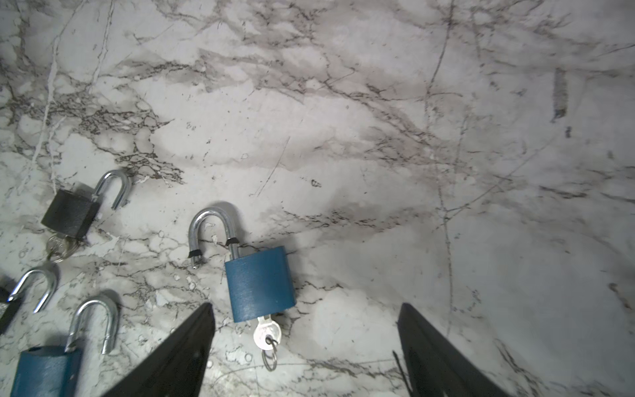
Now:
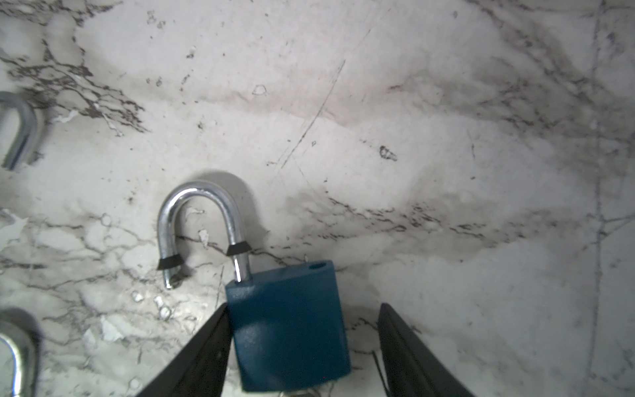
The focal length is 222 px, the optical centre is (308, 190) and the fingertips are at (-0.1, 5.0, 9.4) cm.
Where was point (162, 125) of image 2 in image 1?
[193, 179]
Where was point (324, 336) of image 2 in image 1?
[278, 284]
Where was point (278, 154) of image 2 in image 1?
[255, 189]
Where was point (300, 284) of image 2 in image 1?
[264, 257]
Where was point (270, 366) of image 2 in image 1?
[249, 304]
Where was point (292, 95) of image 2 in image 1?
[262, 157]
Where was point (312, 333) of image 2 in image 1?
[271, 283]
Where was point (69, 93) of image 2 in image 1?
[145, 167]
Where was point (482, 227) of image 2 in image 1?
[373, 220]
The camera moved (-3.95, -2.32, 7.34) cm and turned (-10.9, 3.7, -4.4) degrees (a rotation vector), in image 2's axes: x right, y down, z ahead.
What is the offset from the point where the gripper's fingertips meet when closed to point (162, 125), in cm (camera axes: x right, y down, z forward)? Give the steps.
Same point in image 1: (193, 179)
Lens distortion: small
Without the rotation = (193, 179) rotated by (10.9, -3.7, 4.4) degrees = (173, 124)
Parallax in x = 173 − 162 = 11 px
Pixels from centre = 173 − 308 = -135 px
Depth = (focal length × move right − pixels from centre × move ahead) ÷ parallax = (222 × (-3.95) − (-135) × 7.34) ÷ 11 = (-876.9 − (-990.9)) ÷ 11 = 114 ÷ 11 = 10.4 cm
Right of the camera ≈ -6.8 cm
Down from the camera ≈ -2.9 cm
From the fingertips = (right, down, depth) − fingertips = (-6.8, -2.9, 10.4) − (-0.1, 5.0, 9.4) = (-6.7, -7.9, 1.0) cm
Between the fingers? no
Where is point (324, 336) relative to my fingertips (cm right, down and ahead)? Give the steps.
Same point in image 1: (278, 284)
Lens distortion: small
Without the rotation = (278, 284) rotated by (10.9, -3.7, 4.4) degrees = (260, 235)
Parallax in y = 235 − 336 = -101 px
Pixels from centre = 235 − 190 = 45 px
Depth = (focal length × move down − pixels from centre × move ahead) ÷ parallax = (222 × (-2.32) − 45 × 7.34) ÷ (-101) = (-515.04 − 330.3) ÷ (-101) = -845.34 ÷ (-101) = 8.4 cm
Right of the camera ≈ 0.6 cm
Down from the camera ≈ 5.2 cm
From the fingertips = (right, down, depth) − fingertips = (0.6, 5.2, 8.4) − (-0.1, 5.0, 9.4) = (0.7, 0.2, -1.0) cm
Between the fingers? yes
